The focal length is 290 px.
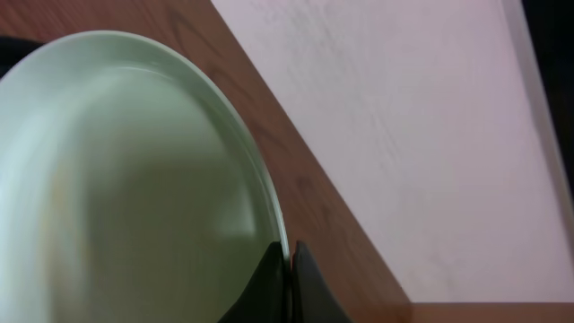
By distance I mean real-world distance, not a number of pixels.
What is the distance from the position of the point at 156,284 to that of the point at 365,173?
49.6 centimetres

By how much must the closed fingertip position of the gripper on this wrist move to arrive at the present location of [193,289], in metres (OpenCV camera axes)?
(-0.038, 0.019, 0.025)

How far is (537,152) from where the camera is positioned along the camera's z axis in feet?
1.488

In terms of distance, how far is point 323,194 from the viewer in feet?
1.905

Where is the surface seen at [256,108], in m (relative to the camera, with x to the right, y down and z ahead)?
(-0.046, -0.087, 0.485)

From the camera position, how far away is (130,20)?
338mm

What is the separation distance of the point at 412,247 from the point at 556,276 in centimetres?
28.8

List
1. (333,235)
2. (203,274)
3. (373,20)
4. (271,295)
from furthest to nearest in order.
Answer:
(333,235) > (373,20) > (203,274) > (271,295)

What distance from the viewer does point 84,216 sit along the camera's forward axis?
0.136m

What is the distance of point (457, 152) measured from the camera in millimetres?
489

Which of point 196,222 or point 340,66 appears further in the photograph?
point 340,66

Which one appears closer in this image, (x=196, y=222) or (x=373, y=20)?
(x=196, y=222)

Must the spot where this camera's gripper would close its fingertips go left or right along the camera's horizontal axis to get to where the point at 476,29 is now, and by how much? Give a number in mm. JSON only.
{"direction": "right", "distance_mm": 249}

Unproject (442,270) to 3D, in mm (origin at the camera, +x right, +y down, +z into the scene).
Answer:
(378, 263, 690)

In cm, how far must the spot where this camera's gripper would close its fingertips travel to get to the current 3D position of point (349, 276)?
52.8

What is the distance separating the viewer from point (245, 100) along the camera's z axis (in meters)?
0.466

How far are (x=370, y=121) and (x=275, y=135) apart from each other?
0.539 ft

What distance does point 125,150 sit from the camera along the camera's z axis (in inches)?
5.19

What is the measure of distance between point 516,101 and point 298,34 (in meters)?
0.332

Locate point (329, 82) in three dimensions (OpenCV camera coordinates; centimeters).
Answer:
(7.4, -12.6, 47.3)

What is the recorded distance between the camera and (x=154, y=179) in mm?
128

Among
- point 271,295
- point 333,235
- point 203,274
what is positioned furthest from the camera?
point 333,235

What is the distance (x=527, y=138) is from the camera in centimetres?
44.4

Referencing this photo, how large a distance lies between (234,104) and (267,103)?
86 mm

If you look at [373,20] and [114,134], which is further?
[373,20]

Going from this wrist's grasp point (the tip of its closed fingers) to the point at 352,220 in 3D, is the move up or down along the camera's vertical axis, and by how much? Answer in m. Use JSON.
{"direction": "down", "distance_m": 0.099}

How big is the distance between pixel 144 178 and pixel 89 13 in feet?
0.898
